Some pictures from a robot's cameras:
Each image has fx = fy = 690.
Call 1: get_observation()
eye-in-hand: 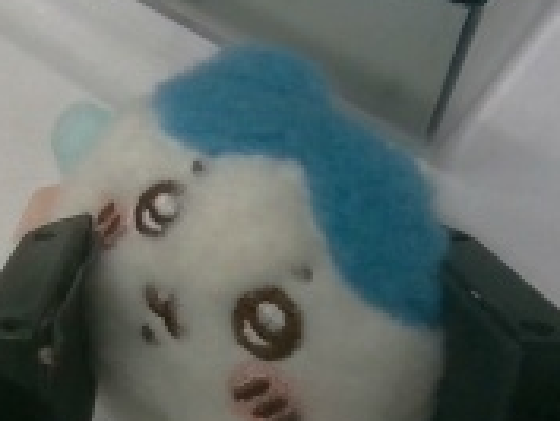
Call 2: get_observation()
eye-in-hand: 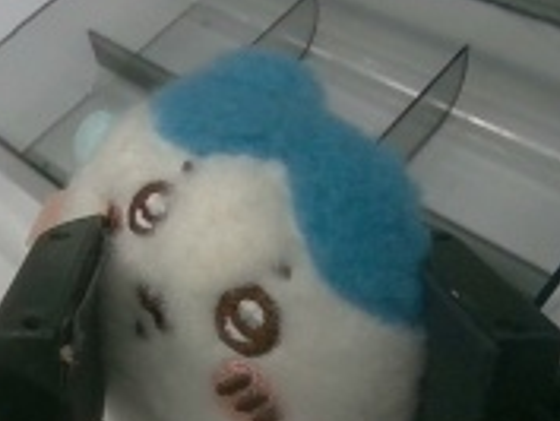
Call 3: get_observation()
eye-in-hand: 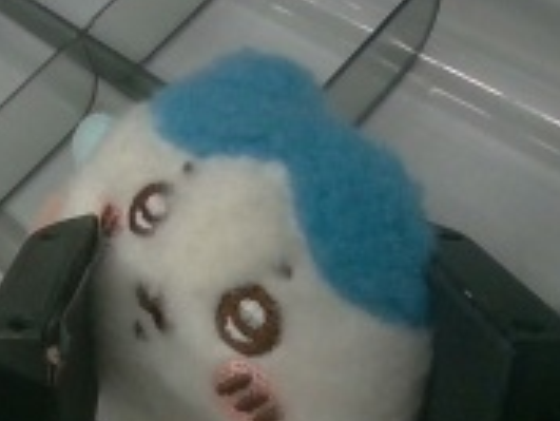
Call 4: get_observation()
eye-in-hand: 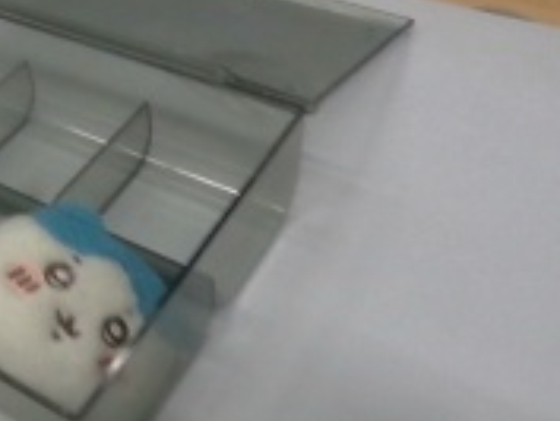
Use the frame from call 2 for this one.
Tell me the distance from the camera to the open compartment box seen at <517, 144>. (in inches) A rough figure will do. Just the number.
9
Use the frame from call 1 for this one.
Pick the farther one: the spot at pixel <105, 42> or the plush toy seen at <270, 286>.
spot at pixel <105, 42>
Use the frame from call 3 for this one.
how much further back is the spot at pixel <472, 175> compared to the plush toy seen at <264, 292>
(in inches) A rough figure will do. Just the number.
3
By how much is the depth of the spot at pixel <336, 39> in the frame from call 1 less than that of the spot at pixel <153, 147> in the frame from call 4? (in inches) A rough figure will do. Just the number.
6
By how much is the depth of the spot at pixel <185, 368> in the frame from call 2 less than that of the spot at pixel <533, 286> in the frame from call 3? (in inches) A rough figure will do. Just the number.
3
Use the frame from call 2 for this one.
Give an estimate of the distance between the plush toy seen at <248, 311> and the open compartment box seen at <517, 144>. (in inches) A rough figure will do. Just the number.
7
